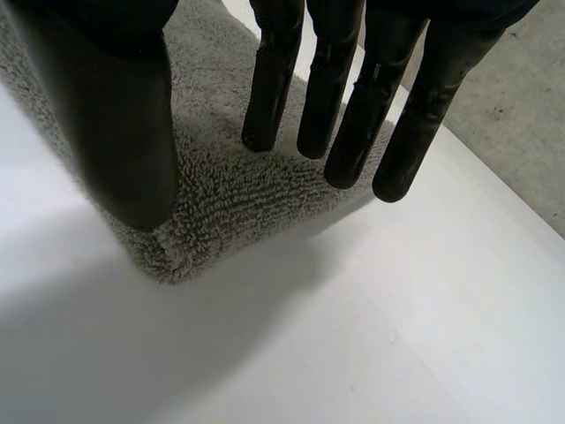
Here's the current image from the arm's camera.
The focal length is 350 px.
distance camera point [484, 300] Answer: 27.1 cm
For this image, determine the depth of point [396, 255]. Answer: 23.7 cm
So which is further, point [86, 230] or point [404, 227]? Answer: Point [404, 227]
What's the camera depth reading for point [188, 286]? Answer: 14.2 cm
Is point [37, 213] nearer than 7 cm to the camera or not? Write 1 for yes and 0 for no. Answer: 0
Tell me how far it is between point [404, 227] and point [86, 230]. Answer: 22.3 cm
the camera and point [558, 112] more than 30 cm apart? Write 1 for yes and 0 for no. Answer: 1
